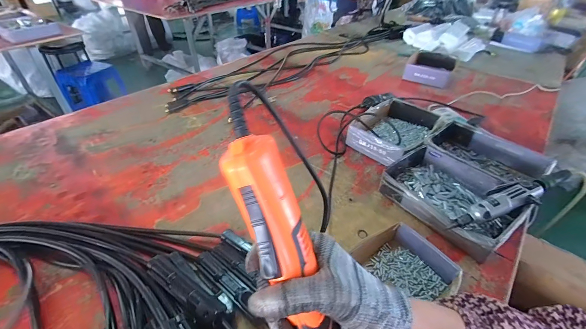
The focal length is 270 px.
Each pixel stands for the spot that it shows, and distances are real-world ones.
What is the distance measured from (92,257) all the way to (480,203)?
702mm

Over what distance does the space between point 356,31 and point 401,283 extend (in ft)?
6.886

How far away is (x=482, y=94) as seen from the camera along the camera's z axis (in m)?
1.042

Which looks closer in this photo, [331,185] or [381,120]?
[331,185]

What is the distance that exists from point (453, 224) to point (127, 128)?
91.3 centimetres

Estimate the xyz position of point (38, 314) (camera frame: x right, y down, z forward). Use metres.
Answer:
(-0.390, 0.231, 0.418)

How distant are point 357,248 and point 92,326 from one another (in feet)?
1.437

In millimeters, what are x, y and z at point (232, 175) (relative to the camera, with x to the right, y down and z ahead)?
(-40, 7, 179)

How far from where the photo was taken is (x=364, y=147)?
74.4 centimetres

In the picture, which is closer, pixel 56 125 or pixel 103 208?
pixel 103 208

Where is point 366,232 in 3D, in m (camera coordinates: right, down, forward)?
(0.150, 0.139, 0.554)

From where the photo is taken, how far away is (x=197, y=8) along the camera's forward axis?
2.471 meters

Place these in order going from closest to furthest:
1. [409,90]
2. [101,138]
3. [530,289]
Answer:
1. [530,289]
2. [101,138]
3. [409,90]

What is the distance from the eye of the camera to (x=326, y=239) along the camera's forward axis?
23.0 cm

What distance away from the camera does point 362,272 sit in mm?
210

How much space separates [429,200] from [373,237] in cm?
20.9

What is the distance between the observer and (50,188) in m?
0.637

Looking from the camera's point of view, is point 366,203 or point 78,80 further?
point 78,80

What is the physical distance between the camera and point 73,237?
510 mm

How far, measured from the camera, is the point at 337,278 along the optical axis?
19.0 cm

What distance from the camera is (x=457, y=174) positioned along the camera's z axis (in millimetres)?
646

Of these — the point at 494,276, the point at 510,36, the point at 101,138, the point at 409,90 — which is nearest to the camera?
the point at 494,276

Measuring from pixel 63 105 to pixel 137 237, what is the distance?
7.073 feet
